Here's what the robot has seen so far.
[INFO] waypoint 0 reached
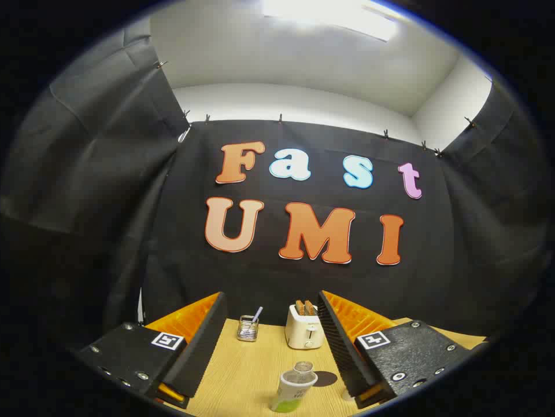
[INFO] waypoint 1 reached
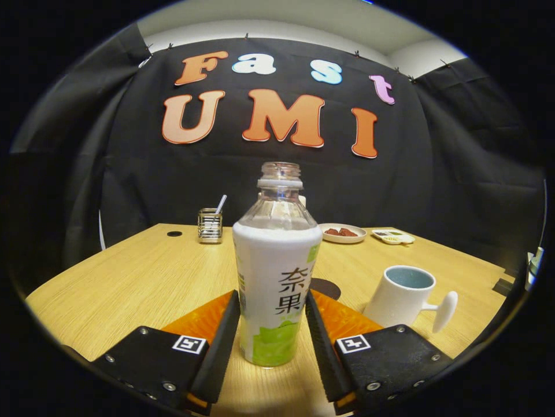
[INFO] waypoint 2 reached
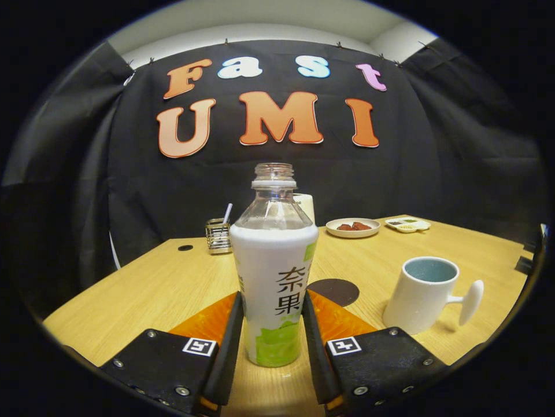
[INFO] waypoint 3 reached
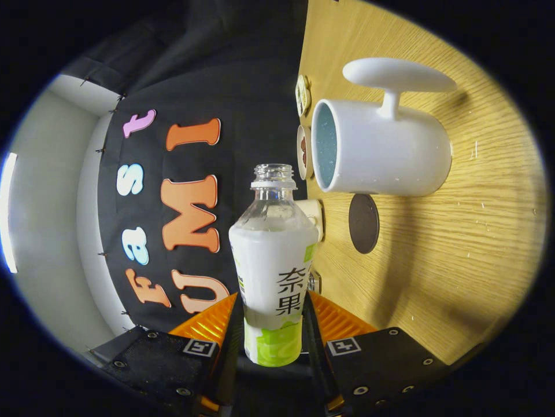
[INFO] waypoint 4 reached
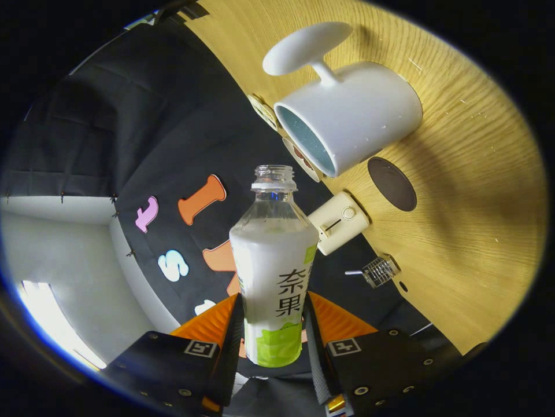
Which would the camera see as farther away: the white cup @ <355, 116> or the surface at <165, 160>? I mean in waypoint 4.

the surface at <165, 160>

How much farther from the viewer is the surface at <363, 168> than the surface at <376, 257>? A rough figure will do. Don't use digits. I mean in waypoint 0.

two hundred twenty-six millimetres

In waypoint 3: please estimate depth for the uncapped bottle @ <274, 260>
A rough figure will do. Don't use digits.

ninety-five millimetres

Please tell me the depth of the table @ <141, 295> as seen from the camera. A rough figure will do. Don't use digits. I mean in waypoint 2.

two hundred fifty-one millimetres

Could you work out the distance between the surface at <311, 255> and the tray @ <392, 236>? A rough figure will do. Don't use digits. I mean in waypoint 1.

six hundred forty-eight millimetres

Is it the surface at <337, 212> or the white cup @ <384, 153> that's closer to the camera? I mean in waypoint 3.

the white cup @ <384, 153>

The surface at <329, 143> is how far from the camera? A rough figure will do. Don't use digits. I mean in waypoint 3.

one hundred twenty-three millimetres

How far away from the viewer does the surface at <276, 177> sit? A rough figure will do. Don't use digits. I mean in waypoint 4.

one hundred nine millimetres

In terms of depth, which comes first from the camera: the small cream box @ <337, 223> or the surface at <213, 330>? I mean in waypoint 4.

the surface at <213, 330>

